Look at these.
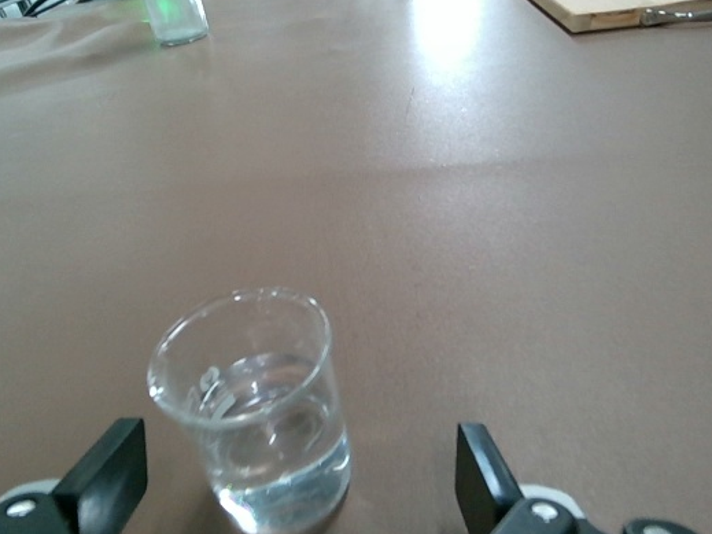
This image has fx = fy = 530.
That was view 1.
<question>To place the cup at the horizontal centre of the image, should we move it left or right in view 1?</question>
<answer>right</answer>
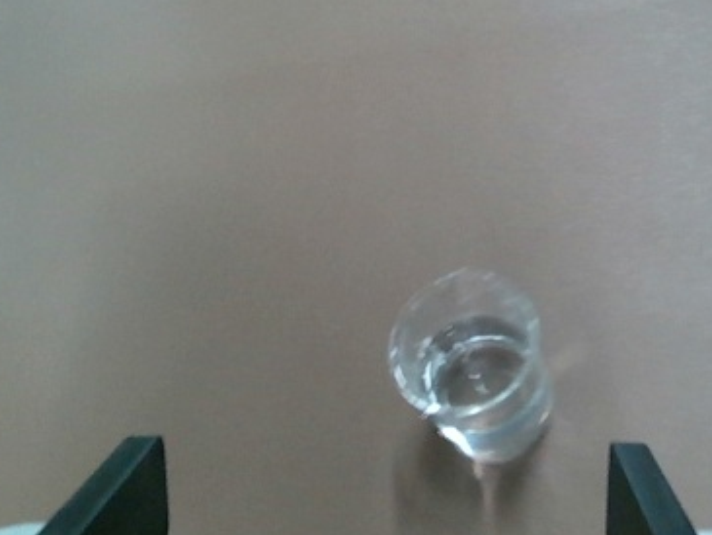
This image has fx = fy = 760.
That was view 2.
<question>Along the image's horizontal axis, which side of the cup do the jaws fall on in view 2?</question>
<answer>left</answer>
